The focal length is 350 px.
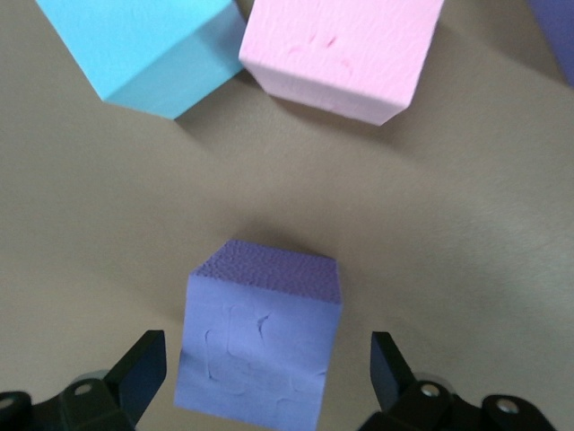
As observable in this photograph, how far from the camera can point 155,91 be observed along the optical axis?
140mm

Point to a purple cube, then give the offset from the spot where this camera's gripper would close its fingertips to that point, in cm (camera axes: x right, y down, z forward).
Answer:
(260,347), offset (-0.1, -1.3, -3.1)

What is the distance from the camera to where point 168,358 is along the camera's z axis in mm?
209

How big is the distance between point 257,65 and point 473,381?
196 mm

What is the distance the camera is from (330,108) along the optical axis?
160mm

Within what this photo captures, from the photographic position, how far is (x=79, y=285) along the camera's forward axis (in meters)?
0.206

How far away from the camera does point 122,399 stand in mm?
113

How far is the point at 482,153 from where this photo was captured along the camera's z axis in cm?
17.1

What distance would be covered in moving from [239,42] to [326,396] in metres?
0.191

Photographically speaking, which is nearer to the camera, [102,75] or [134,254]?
[102,75]

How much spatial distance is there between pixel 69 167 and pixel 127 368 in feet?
0.428

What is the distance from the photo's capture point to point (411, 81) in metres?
0.112

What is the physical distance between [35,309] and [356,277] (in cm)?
19.6

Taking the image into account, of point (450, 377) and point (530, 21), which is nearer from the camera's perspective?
point (530, 21)

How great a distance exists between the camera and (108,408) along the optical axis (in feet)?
0.303

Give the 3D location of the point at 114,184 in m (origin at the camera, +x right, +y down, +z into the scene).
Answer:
(-0.098, -0.019, 0.194)

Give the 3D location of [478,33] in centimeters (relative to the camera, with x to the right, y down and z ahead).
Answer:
(8.9, -8.8, 16.3)

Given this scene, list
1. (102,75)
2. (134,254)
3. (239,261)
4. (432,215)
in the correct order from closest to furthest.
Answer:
1. (102,75)
2. (239,261)
3. (432,215)
4. (134,254)
